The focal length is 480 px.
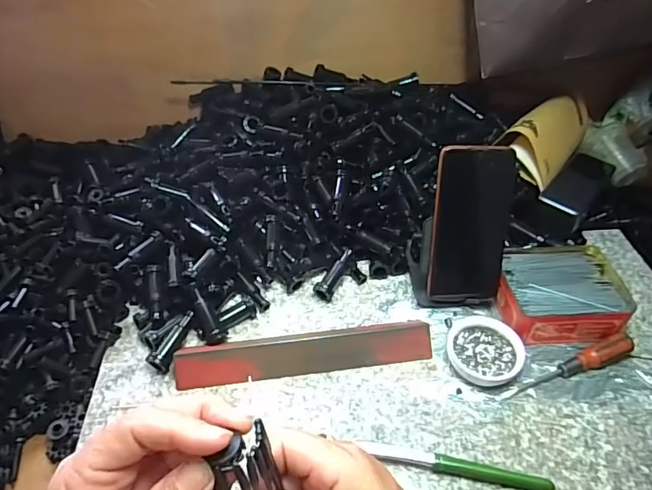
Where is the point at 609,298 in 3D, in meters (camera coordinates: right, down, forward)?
(0.305, 0.057, 0.518)

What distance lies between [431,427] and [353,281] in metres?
0.194

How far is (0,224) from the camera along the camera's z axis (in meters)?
0.584

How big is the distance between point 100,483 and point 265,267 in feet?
1.207

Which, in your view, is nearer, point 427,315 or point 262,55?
point 427,315

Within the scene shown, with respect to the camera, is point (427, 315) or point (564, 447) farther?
point (427, 315)

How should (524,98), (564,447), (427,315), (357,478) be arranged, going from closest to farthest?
(357,478), (564,447), (427,315), (524,98)

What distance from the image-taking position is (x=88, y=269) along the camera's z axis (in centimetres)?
54.1

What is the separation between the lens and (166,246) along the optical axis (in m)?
0.566

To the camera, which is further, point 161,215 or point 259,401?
point 161,215

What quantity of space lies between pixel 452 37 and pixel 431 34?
0.031m

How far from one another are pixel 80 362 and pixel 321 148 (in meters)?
0.386

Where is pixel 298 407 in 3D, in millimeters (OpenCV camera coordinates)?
(-27, 158, 465)

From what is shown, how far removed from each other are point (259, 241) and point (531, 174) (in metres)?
0.367

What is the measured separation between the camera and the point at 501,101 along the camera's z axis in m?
0.736

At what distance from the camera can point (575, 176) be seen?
0.631m

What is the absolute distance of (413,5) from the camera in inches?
26.85

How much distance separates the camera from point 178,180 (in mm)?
607

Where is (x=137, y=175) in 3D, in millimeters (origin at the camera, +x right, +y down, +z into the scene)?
(-245, -90, 618)

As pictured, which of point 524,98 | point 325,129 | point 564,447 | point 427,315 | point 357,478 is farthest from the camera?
point 524,98

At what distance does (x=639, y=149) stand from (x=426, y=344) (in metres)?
0.485

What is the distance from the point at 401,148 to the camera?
0.659 m

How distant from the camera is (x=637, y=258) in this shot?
62.0 cm
